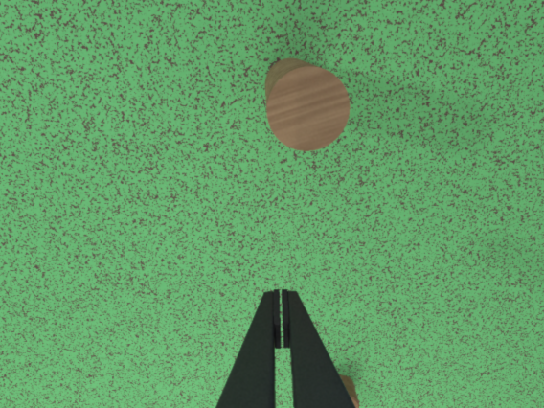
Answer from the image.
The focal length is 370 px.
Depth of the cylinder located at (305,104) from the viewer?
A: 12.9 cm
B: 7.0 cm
A
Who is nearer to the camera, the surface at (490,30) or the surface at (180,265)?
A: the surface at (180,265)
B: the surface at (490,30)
B
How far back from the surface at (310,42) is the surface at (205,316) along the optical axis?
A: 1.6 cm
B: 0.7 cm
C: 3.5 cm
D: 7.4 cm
D
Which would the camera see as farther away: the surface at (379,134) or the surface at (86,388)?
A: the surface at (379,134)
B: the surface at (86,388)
B
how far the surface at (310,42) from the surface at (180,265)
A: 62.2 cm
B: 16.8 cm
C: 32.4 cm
B
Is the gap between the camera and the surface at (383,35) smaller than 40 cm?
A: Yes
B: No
A
